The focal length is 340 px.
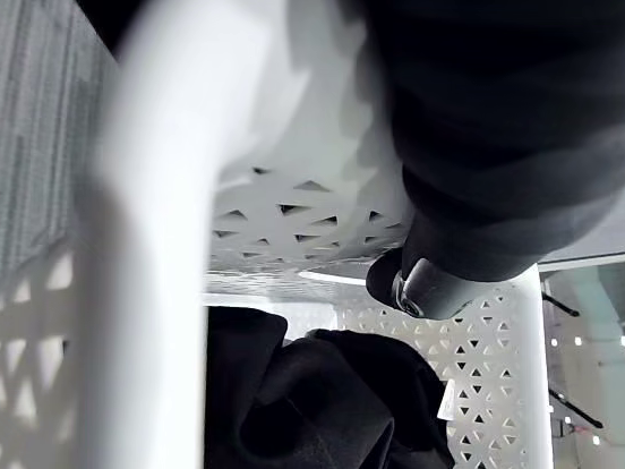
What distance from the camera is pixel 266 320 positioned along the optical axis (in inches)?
5.04

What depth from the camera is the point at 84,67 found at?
83.6 centimetres

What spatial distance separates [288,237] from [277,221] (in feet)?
0.041

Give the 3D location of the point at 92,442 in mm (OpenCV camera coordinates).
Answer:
(-32, 31, 50)

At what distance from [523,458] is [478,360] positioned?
0.189 ft

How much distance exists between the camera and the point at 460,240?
73 millimetres

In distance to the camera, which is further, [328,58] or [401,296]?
[401,296]

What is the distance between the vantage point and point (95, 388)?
51 millimetres

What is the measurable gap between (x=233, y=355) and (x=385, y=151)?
0.077 meters

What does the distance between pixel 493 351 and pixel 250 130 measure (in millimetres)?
215

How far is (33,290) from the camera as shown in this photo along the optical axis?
0.249ft

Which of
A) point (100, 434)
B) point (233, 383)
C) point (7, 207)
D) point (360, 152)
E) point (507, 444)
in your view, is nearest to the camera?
point (100, 434)

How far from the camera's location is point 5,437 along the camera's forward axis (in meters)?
0.081

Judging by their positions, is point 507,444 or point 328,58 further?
point 507,444

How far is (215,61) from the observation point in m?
0.055

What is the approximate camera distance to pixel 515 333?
203 mm

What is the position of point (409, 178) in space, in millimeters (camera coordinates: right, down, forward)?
(21, -12, 74)

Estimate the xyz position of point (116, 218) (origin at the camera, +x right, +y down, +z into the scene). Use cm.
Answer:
(-2.9, -0.2, 5.2)

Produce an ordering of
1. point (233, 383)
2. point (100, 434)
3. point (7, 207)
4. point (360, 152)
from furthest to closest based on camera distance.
point (7, 207)
point (233, 383)
point (360, 152)
point (100, 434)

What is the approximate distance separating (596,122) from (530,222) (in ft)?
0.061

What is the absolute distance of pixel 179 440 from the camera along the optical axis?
5.2 centimetres

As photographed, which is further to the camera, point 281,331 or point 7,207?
point 7,207

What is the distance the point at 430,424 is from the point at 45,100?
2.977 ft
